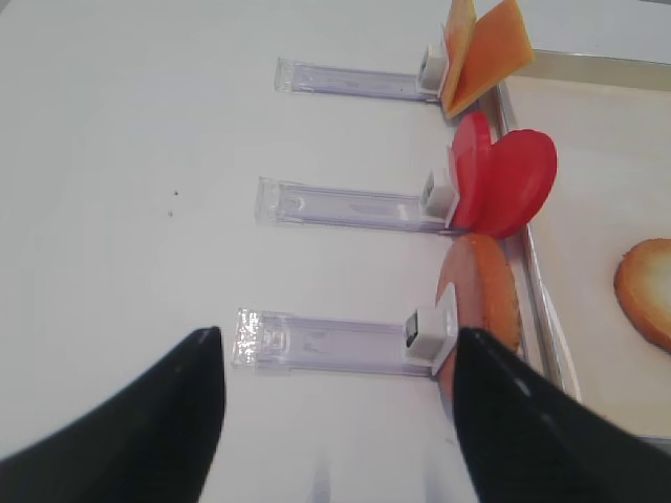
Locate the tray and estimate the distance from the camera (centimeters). column 587, row 314, 36.5 cm
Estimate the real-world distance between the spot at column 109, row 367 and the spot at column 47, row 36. 34.6 cm
